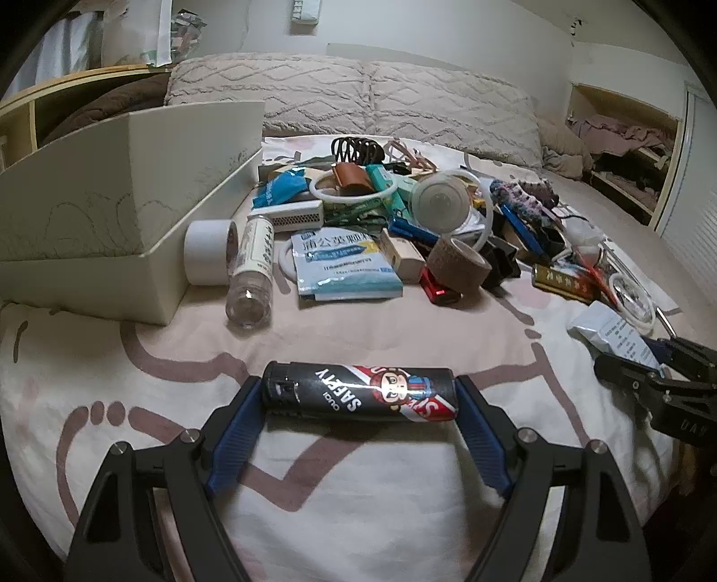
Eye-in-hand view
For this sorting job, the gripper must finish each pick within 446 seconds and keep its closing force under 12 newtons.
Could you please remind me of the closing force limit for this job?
Under 12 newtons.

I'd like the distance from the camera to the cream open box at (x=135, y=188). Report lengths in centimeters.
Around 8.5 centimetres.

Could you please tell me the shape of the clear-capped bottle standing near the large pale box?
The bottle is cylindrical.

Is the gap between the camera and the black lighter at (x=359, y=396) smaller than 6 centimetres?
No.

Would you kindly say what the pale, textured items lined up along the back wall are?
They appear to be large cushions with a raised zigzag pattern.

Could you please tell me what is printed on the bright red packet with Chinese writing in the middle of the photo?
The packet with Chinese writing is actually white and blue rather than bright red.

